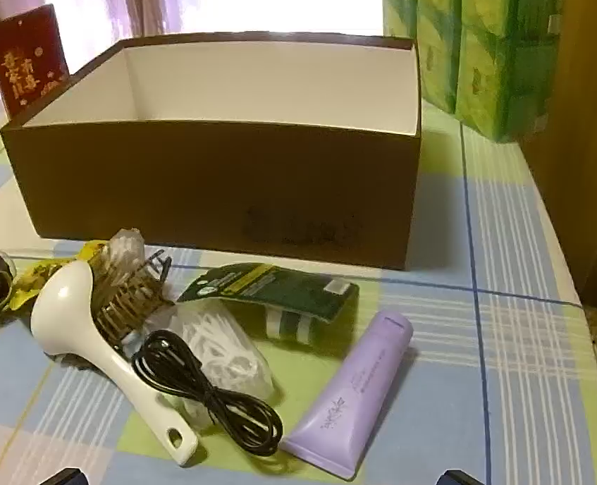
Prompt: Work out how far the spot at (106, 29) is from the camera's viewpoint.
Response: 1.563 m

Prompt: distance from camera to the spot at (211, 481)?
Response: 0.275 m

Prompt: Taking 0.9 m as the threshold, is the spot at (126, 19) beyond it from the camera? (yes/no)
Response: yes

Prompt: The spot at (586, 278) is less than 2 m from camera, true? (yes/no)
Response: yes

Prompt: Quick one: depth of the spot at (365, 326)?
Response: 0.372 m

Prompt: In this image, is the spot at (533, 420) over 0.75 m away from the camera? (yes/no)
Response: no

